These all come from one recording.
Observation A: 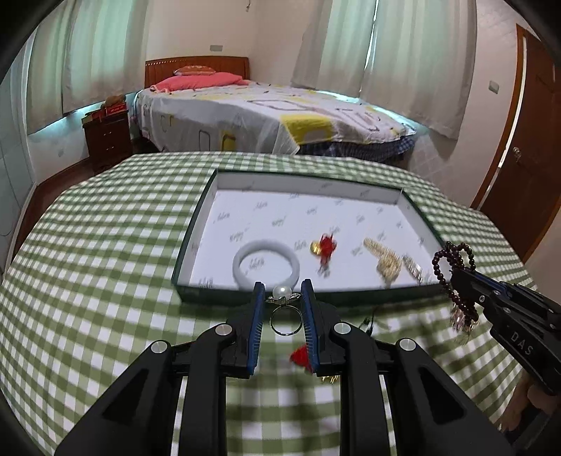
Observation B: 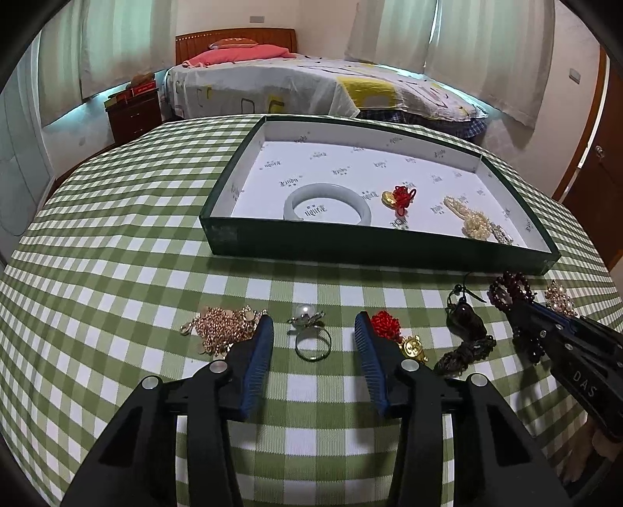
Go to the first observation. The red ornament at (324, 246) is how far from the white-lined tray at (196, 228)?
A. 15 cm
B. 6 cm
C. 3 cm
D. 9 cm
A. 15 cm
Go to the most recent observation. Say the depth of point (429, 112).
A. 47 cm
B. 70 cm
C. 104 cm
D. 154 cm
B. 70 cm
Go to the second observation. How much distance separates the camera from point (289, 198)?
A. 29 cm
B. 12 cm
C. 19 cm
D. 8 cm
C. 19 cm
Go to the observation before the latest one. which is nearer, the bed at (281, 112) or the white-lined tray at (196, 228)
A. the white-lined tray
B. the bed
A. the white-lined tray
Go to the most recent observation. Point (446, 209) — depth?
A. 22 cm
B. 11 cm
A. 22 cm
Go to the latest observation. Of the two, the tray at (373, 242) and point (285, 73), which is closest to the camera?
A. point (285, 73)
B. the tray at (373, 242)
B. the tray at (373, 242)
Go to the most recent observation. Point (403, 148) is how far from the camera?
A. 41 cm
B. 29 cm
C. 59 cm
B. 29 cm
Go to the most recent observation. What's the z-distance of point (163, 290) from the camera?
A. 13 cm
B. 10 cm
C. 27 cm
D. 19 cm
A. 13 cm
